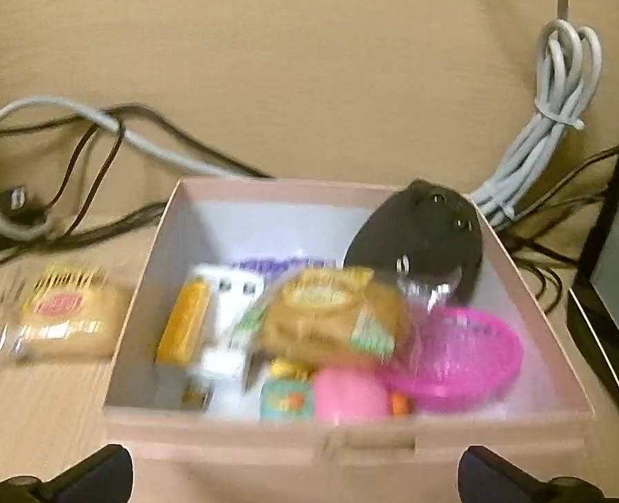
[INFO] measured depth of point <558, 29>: 28.2 cm
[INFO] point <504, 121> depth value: 35.8 cm
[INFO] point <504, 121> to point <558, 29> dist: 9.1 cm
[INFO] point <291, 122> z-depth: 37.1 cm
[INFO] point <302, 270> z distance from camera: 26.6 cm
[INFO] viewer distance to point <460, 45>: 33.3 cm
